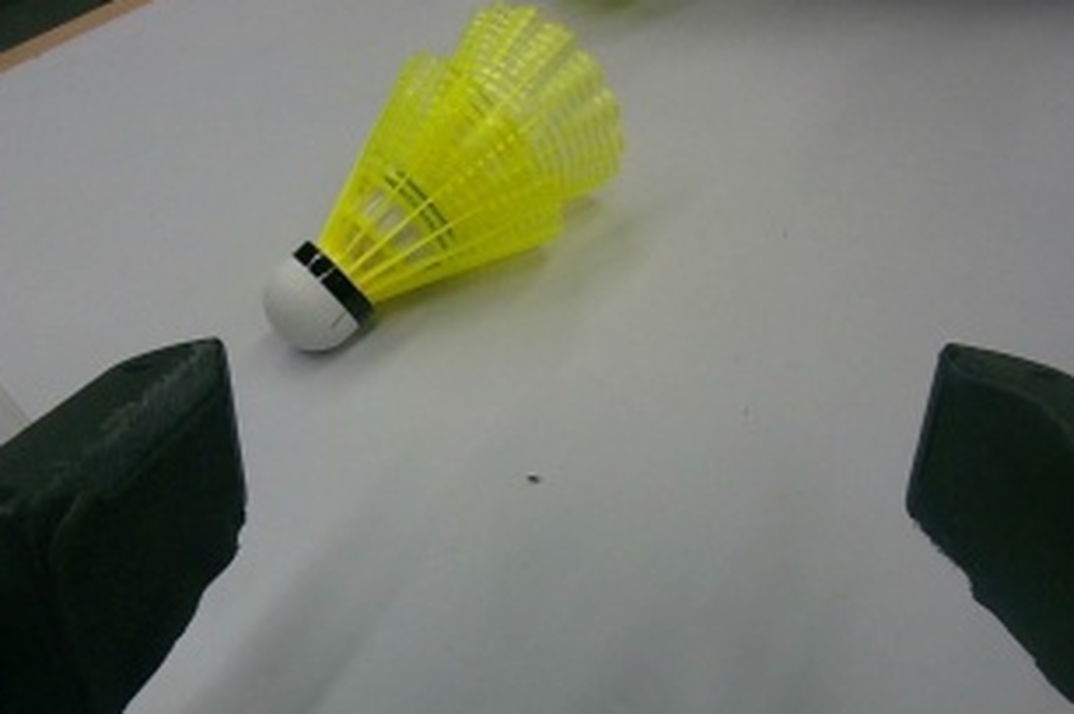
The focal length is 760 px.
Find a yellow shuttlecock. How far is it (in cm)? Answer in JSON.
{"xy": [495, 138], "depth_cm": 20.8}
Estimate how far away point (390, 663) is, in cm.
15.1
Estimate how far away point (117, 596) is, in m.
0.07
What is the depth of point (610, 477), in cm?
17.6
